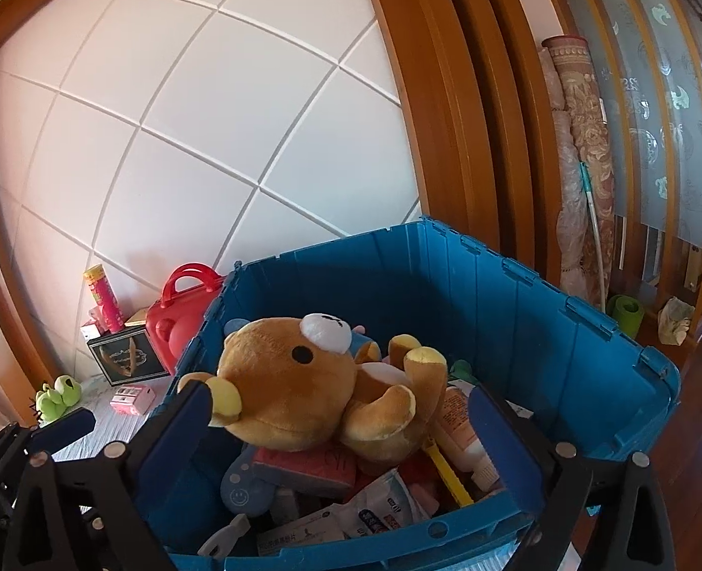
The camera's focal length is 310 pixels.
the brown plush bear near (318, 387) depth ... 7.4 inches
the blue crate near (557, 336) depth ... 9.9 inches
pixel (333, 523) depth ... 8.1 inches
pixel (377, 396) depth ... 8.2 inches
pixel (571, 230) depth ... 33.2 inches
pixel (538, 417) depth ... 11.2 inches
